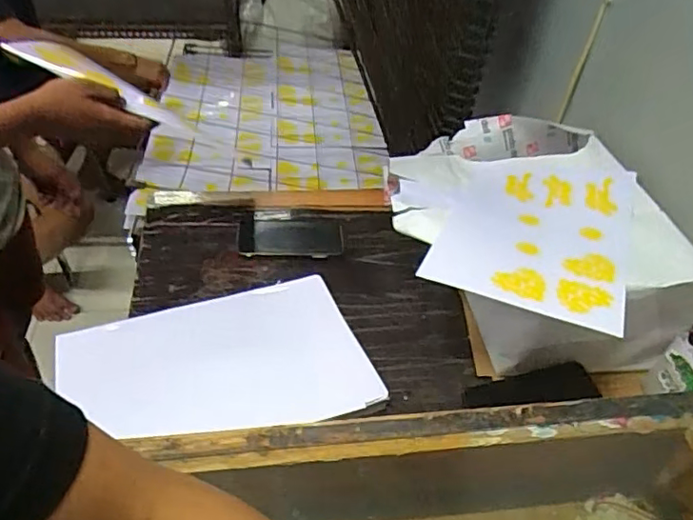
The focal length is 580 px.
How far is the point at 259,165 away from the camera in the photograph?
150.3 cm

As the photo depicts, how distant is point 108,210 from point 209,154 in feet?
2.572

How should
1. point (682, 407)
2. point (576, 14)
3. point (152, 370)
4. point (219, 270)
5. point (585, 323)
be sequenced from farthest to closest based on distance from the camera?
point (576, 14)
point (219, 270)
point (152, 370)
point (585, 323)
point (682, 407)

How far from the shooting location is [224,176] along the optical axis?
1.524m

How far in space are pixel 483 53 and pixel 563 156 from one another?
0.308 m

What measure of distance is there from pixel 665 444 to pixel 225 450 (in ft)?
1.400

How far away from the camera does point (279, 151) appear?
64.26 inches

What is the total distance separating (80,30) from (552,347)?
2.054 metres

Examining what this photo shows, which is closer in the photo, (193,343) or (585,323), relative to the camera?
(585,323)

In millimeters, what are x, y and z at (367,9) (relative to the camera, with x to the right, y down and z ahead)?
(41, -481, 1109)

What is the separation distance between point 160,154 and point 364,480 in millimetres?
1193

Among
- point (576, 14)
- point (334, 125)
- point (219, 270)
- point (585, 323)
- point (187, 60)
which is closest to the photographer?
point (585, 323)

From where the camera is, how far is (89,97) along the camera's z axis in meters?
0.707

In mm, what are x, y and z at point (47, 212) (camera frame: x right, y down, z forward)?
(-763, -120, 1475)

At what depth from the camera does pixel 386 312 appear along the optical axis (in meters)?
0.812

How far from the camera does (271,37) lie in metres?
2.006

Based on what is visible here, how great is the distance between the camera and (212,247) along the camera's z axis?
0.878 metres

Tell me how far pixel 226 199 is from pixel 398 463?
20.81 inches

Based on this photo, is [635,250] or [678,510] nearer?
[678,510]

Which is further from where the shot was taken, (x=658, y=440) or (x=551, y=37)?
(x=551, y=37)

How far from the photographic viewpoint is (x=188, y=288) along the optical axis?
0.803m

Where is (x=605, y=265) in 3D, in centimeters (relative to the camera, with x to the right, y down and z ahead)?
(29.7, 0.6, 66.2)

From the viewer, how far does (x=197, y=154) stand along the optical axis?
1516mm
